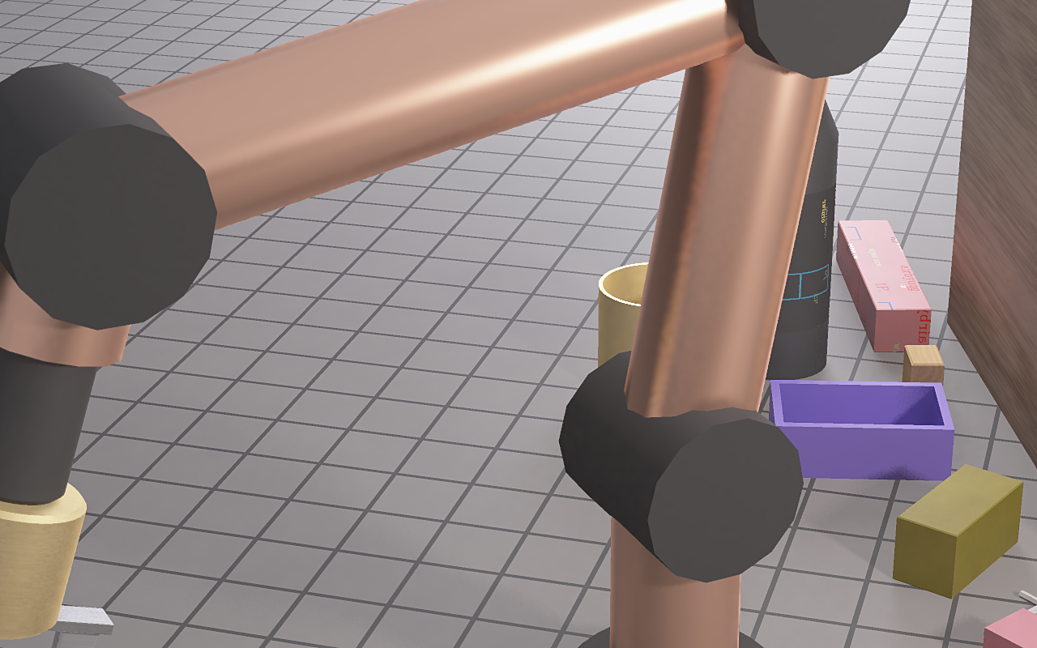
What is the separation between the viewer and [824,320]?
164.5 cm

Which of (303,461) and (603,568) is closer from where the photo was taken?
(603,568)

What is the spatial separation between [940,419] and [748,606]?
246 mm

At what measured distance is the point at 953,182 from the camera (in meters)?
2.051

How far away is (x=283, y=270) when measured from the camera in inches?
73.18

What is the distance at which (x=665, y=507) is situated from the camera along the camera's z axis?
1.102 m

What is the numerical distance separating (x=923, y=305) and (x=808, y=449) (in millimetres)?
246

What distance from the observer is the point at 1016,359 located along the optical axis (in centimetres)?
155.1

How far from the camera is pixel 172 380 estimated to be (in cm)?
165.5

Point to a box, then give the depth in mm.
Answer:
[957, 530], 1335 mm

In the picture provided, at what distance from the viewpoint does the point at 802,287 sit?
161.8 cm

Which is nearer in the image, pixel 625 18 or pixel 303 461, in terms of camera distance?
pixel 625 18

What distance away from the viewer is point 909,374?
160.4 centimetres

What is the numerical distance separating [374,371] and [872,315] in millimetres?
392

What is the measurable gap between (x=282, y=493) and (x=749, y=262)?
1.657ft

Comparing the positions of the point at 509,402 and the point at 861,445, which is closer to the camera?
the point at 861,445

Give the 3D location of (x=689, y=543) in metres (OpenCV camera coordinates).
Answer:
(0.088, 0.114, 1.118)

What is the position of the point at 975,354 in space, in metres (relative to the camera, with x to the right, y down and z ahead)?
(0.351, 0.023, 1.661)
